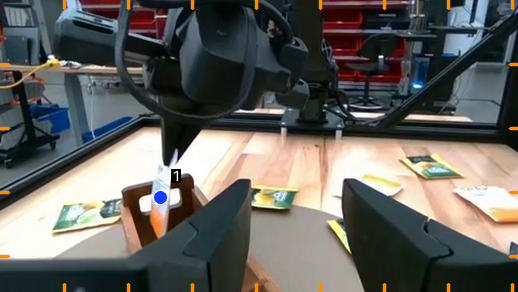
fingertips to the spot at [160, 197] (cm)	20
